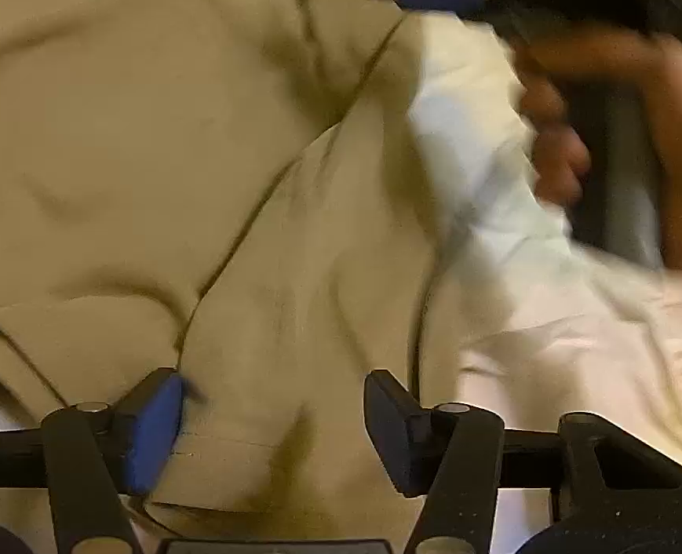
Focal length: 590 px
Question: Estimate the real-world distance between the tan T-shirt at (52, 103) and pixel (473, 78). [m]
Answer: 0.419 metres.

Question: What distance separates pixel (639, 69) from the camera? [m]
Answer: 0.212 metres.

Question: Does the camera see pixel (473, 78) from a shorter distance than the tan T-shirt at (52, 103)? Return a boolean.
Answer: False

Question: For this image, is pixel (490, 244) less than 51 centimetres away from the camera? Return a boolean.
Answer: True

